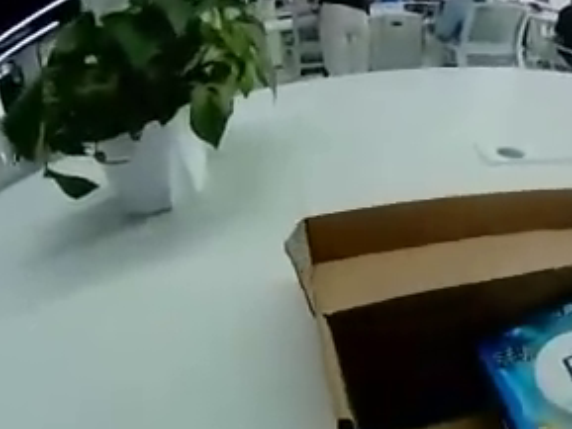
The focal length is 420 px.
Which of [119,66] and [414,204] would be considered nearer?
[414,204]

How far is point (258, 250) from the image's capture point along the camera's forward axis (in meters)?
0.428

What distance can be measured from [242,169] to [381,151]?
0.657 feet

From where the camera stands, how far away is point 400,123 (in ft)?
2.193

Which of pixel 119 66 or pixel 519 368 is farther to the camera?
pixel 119 66

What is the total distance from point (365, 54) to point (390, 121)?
2229mm

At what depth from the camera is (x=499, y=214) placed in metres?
0.344

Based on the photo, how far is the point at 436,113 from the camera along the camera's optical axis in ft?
2.288

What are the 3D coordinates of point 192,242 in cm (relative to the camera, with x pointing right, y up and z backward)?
(-10.7, -2.7, -47.4)

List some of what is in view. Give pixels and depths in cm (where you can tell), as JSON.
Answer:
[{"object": "potted green plant", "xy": [149, 72], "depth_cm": 43.1}, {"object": "round white table", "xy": [60, 408], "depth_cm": 31.2}, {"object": "cable port", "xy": [505, 153]}, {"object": "open brown cardboard shoe box", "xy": [357, 408]}]

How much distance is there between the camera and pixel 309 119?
2.490 ft

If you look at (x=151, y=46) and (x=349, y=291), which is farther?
(x=151, y=46)

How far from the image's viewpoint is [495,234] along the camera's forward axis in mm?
344

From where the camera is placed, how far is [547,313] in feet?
0.661

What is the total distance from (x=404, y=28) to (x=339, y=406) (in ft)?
10.018

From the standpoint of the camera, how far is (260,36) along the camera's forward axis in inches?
19.92

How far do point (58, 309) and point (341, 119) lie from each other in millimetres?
534

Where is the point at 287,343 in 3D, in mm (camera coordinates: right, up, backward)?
(0, -98, -311)
